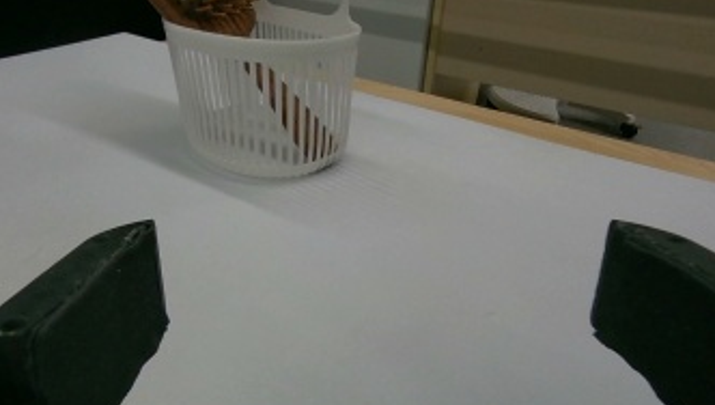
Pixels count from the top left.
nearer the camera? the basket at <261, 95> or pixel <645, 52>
Going with the basket at <261, 95>.
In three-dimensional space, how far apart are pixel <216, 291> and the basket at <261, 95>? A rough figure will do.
Approximately 12 centimeters.
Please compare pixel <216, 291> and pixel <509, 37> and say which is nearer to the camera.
Should be pixel <216, 291>.
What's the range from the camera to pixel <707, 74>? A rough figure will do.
Approximately 117 centimeters.
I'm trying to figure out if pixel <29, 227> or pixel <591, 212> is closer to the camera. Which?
The closer one is pixel <29, 227>.
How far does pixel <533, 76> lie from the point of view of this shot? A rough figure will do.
139 centimeters.
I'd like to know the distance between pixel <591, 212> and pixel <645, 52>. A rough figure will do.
About 114 centimeters, straight-line.
